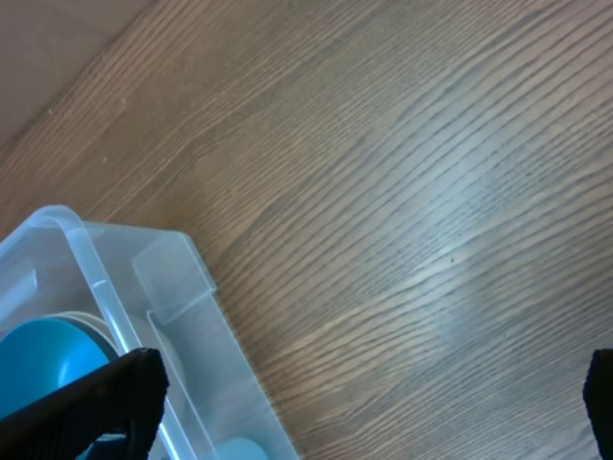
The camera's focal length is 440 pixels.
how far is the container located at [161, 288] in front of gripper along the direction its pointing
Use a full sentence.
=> The fingertips would draw even with the container located at [161, 288] after a forward move of 297 mm.
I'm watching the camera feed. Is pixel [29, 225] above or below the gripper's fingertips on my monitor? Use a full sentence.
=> In the image, pixel [29, 225] is above the gripper's fingertips.
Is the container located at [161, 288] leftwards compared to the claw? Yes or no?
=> Yes
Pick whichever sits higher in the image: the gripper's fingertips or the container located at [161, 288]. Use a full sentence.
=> The container located at [161, 288] is higher in the image.
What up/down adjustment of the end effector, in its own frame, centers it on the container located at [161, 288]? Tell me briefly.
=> The gripper should go 182 mm down.
